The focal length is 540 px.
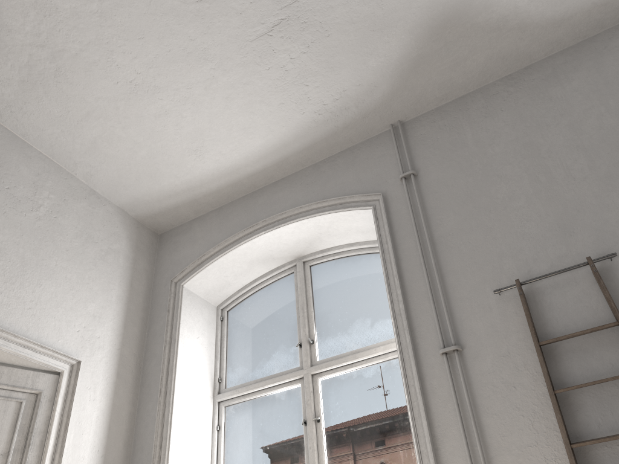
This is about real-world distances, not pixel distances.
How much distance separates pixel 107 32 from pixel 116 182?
143cm

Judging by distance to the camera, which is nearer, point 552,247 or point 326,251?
point 552,247

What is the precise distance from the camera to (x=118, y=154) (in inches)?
168

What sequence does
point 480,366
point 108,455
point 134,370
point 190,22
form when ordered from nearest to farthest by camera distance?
point 480,366 < point 190,22 < point 108,455 < point 134,370

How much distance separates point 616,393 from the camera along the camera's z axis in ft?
8.43

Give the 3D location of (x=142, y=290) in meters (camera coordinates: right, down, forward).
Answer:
(-1.45, 0.47, 4.66)

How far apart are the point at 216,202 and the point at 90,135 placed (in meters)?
1.20

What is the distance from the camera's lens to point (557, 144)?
3408mm

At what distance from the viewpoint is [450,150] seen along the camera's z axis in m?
3.82

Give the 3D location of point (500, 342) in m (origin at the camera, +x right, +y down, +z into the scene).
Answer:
(1.06, 0.59, 2.97)

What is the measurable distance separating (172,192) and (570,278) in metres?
3.21

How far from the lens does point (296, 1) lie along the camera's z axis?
335cm

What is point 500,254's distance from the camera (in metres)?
3.23

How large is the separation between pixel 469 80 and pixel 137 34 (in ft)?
7.65

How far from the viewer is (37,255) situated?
12.5 ft

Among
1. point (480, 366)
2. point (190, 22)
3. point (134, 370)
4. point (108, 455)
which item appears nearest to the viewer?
point (480, 366)

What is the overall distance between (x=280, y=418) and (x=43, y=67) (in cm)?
299

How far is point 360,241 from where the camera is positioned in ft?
14.5

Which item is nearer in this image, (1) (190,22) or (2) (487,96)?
(1) (190,22)

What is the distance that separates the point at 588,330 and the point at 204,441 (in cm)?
286

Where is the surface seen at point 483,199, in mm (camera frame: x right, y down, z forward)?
(1131, -244, 3487)

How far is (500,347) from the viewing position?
9.70 ft

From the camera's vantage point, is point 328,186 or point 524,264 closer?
point 524,264
